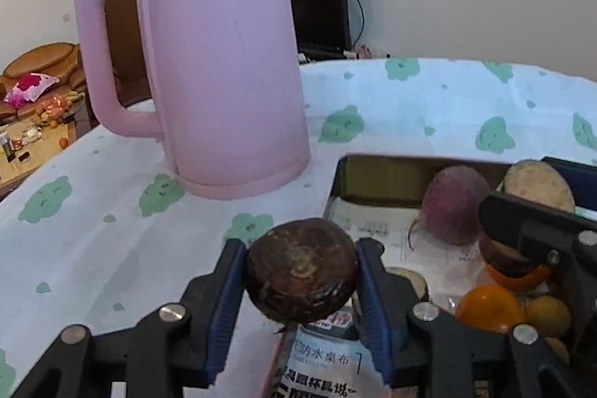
Answer with the object that is smaller in real life, the dark brown round fruit at x=301, y=279 or the tall pink kettle. The dark brown round fruit
Keeping the tall pink kettle where it is, which way must the pink-rimmed tin box at x=337, y=188 be moved to reach it, right or left? Left
Which vertical direction in the image is the tall pink kettle from the dark brown round fruit at x=301, y=279? Answer up or down. Up
If the purple fruit at x=457, y=204 were picked up and set down at the pink-rimmed tin box at x=337, y=188, which way would it have moved across the image: left or right? Left
Pretend the robot grabs the dark brown round fruit at x=301, y=279 and brings it to the purple fruit at x=457, y=204. Does the gripper carry it left or right in the frame? Right
Destination is the dark brown round fruit at x=301, y=279. Moving the purple fruit at x=457, y=204 there: closer to the camera or farther from the camera? Closer
To reach where the pink-rimmed tin box at x=337, y=188 sits, must the dark brown round fruit at x=301, y=279 move closer to the camera or farther from the camera? Farther
To reach where the tall pink kettle sits, must the dark brown round fruit at x=301, y=279 move closer to the camera or farther from the camera? Farther
